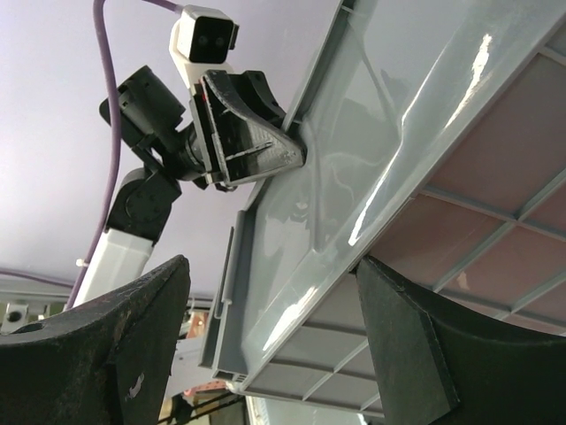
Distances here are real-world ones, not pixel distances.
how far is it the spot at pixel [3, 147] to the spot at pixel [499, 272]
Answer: 28.3 inches
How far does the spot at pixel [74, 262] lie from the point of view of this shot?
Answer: 29.3 inches
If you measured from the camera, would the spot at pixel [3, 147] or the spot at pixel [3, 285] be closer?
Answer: The spot at pixel [3, 147]
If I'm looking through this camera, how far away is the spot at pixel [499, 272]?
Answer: 6.3 inches
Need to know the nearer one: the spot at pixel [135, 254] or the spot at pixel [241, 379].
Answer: The spot at pixel [241, 379]
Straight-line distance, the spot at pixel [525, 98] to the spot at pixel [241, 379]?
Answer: 8.8 inches
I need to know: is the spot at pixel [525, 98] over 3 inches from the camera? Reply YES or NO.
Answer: YES
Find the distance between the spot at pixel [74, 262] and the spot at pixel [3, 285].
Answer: 6.7 inches
